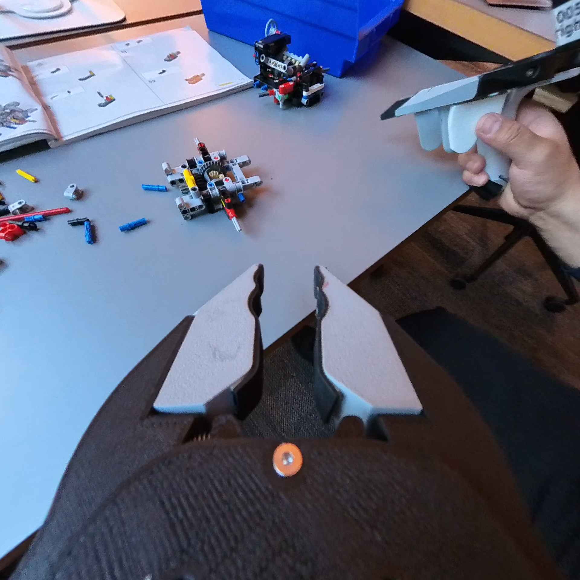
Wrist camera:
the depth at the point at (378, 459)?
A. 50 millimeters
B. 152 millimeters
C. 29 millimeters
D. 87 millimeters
A
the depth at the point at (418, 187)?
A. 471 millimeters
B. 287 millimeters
B
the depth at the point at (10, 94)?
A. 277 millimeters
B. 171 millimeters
A
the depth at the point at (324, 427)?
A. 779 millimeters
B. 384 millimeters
A
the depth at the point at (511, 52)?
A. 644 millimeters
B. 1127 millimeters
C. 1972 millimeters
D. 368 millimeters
D
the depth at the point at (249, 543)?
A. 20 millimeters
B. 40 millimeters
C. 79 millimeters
B
